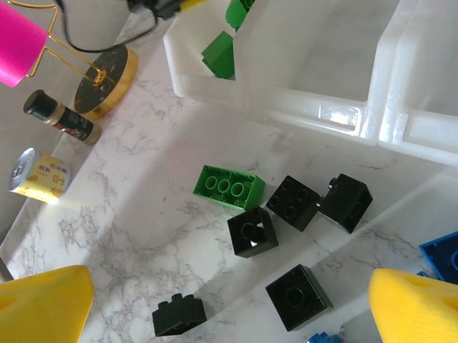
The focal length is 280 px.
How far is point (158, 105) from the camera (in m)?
0.412
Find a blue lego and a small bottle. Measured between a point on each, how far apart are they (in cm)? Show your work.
Blue lego: pixel (439, 251), depth ~ 16.0 cm
Small bottle: pixel (40, 105), depth ~ 40.1 cm
Difference across the image ~ 41.7 cm
Depth difference = 40.1 - 16.0 = 24.1 cm
Straight-line distance = sqrt(difference across the image**2 + depth difference**2) = sqrt(41.7**2 + 24.1**2) = 48.2 cm
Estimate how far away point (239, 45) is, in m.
0.238
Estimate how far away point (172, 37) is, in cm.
30.9
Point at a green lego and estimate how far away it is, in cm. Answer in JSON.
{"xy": [236, 189], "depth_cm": 25.6}
